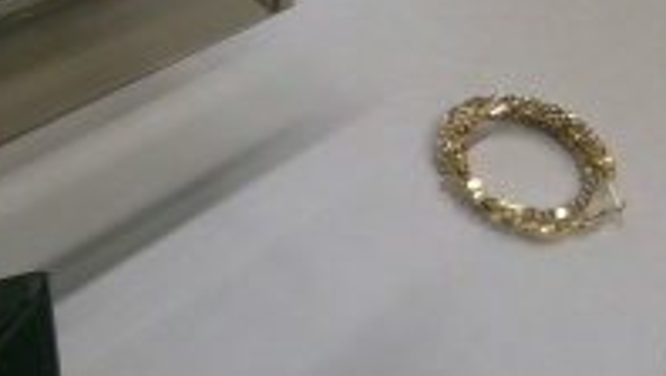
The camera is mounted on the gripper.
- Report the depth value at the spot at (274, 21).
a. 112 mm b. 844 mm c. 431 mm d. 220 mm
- d
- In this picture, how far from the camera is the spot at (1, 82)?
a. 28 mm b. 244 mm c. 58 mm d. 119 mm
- d
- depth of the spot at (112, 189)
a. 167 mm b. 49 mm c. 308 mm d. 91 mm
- a
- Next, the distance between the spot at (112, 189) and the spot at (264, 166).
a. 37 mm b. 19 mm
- a
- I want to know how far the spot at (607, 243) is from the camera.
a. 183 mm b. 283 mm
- a
